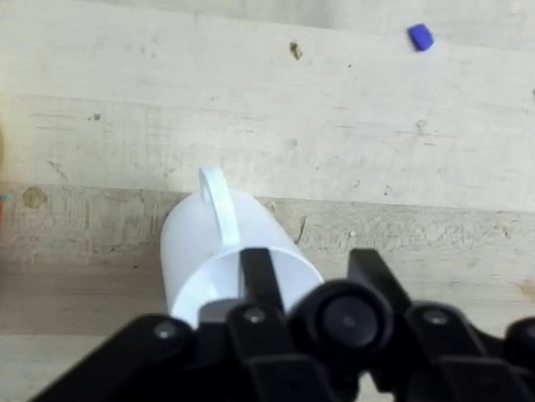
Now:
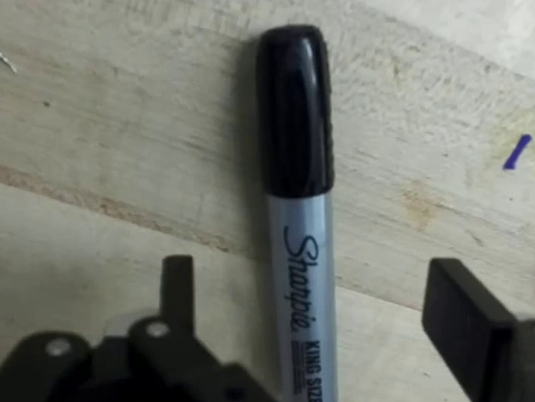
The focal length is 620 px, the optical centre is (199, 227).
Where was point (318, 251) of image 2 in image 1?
hidden
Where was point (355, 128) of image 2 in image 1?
[488, 265]
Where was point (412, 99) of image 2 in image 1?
[517, 243]
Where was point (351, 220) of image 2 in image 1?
[492, 307]
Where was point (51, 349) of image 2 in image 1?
on the gripper
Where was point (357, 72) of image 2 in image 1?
[486, 240]
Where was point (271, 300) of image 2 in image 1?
hidden
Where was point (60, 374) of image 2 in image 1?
on the gripper
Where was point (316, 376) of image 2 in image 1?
hidden
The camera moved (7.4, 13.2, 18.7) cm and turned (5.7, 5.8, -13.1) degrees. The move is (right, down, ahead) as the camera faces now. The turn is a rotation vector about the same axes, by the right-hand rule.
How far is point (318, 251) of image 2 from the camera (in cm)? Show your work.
Same point in image 1: hidden, so can't triangulate
Depth by eye ≈ 20.8 cm
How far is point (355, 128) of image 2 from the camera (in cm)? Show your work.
Same point in image 1: (488, 265)
Lens distortion: small
Corrected for the turn = (488, 265) rotated by (-5.7, -5.8, 13.1) degrees = (397, 381)
Parallax in y = 381 − 128 = 253 px
Pixels from centre = 381 − 227 = 154 px
Depth = (focal length × move down − pixels from centre × move ahead) / parallax = (620 × 13.2 − 154 × 18.7) / 253 = (8184 − 2879.8) / 253 = 5304.2 / 253 = 21.0 cm
